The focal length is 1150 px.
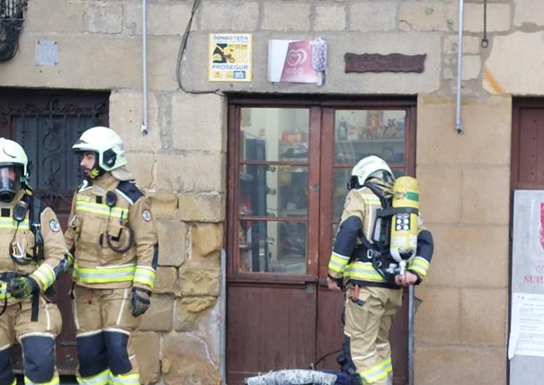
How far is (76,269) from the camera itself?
25.1 feet

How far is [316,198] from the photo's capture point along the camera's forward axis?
9041mm

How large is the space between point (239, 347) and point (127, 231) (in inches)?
75.0

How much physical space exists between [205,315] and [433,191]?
199 cm

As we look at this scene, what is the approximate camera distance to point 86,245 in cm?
760

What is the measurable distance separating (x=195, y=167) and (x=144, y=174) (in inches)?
15.9

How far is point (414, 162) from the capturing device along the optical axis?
29.4 feet

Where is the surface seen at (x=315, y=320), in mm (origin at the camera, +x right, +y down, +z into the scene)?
(340, 1012, 9015)

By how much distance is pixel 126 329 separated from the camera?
7554mm

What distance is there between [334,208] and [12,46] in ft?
9.18

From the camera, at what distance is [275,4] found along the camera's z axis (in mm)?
8860

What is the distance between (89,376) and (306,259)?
2.18 meters

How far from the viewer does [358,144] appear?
9.05 m

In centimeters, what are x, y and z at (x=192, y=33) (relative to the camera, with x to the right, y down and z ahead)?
(-61, -122, 891)

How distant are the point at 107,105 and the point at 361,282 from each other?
266cm

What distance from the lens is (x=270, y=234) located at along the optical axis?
9145 millimetres

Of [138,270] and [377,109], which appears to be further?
[377,109]

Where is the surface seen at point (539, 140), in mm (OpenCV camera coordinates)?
(2054, -399, 8909)

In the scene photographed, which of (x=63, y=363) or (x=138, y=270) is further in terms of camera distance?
(x=63, y=363)

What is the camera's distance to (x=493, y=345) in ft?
28.4

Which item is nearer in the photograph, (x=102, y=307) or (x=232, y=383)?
(x=102, y=307)
